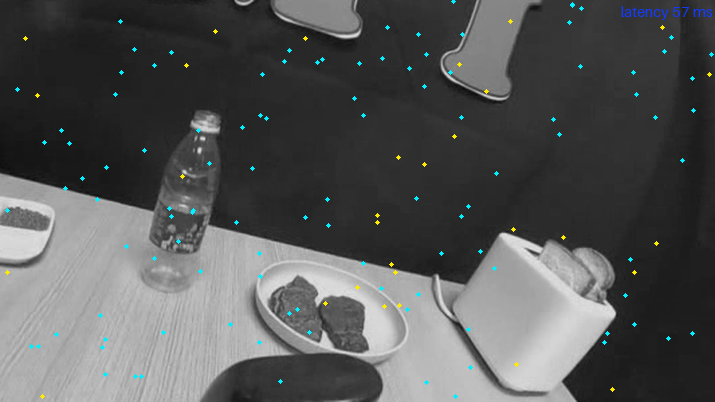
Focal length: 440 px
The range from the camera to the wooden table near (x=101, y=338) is 32.5 centimeters.
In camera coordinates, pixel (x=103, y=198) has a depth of 59.6 centimeters.
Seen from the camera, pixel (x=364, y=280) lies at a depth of 60.4 centimeters.
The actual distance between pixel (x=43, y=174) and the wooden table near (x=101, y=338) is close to 47.1 centimeters.
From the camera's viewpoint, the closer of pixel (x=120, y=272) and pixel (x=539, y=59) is pixel (x=120, y=272).
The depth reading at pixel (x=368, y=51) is 67.3 centimeters.
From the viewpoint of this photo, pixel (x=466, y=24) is 69.6 centimeters away.
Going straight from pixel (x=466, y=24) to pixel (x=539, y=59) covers 17.9 centimeters.
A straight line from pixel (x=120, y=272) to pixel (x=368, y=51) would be 53.4 centimeters long.
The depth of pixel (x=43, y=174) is 60.7 centimeters.
